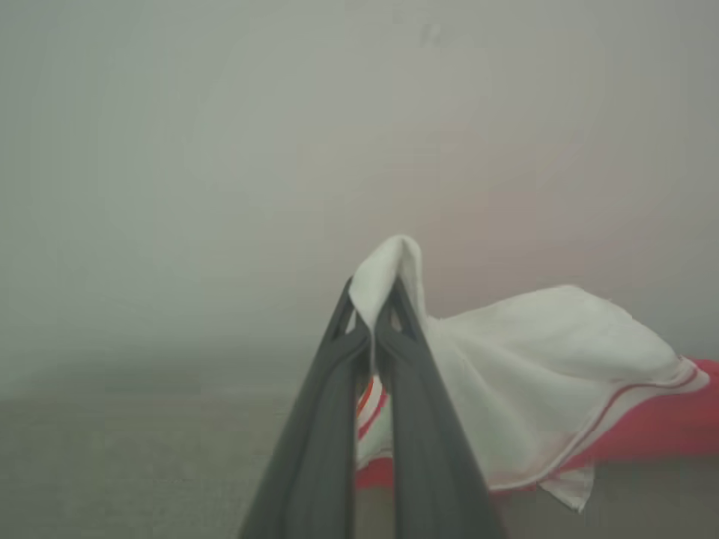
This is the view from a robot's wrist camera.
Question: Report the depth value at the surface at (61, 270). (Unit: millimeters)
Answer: Approximately 440 millimeters.

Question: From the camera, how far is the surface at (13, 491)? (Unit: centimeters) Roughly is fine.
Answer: Around 23 centimeters.

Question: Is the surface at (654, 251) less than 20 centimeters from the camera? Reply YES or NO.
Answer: NO

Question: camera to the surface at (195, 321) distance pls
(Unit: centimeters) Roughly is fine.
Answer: Depth: 46 centimeters.

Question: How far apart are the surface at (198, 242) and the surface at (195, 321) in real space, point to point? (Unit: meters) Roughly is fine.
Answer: That's roughly 0.11 meters.

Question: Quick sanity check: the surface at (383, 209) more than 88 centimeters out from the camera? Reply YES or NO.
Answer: NO

